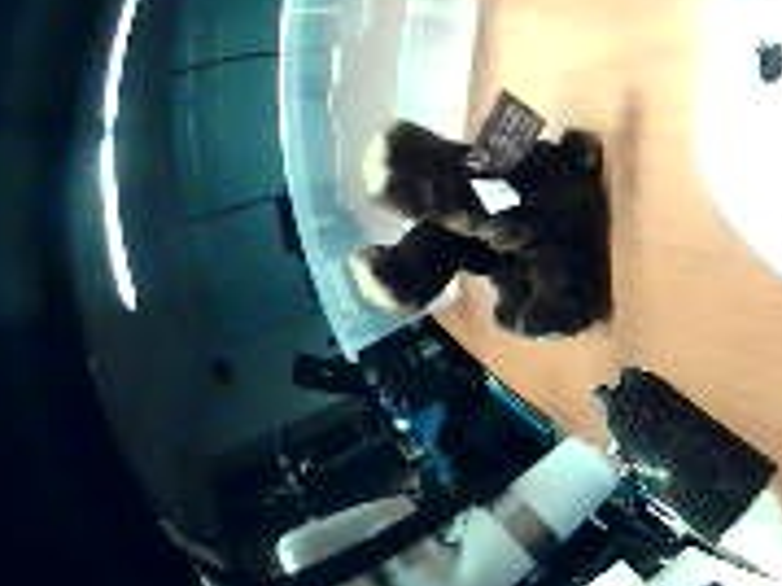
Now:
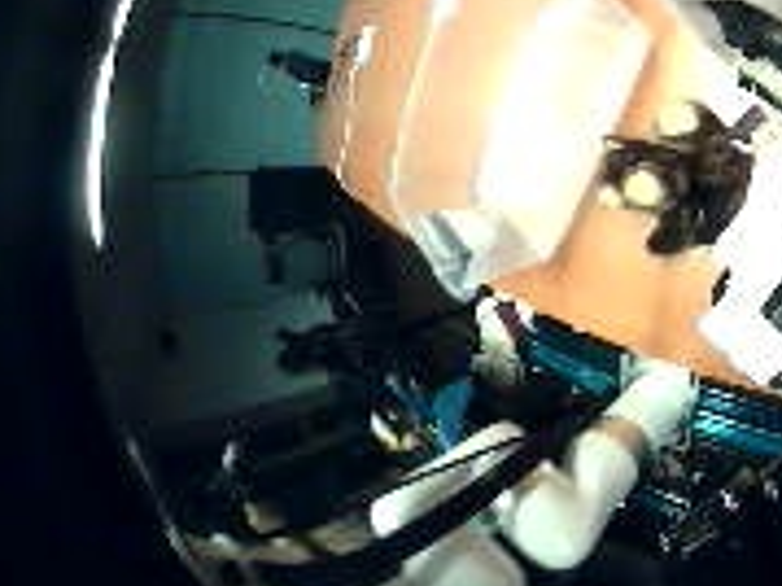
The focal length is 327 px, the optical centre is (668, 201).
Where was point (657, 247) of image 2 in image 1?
[502, 318]
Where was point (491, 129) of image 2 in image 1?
hidden
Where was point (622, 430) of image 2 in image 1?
[515, 515]
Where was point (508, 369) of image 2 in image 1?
hidden
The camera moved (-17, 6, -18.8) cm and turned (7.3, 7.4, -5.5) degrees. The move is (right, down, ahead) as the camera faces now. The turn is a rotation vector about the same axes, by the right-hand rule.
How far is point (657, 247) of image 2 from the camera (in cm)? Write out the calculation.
In image 1: (502, 318)
Lens distortion: too large to triangulate
Depth by eye ≈ 40.6 cm
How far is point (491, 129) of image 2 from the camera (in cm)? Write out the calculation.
In image 1: hidden, so can't triangulate
Depth by eye ≈ 57.5 cm
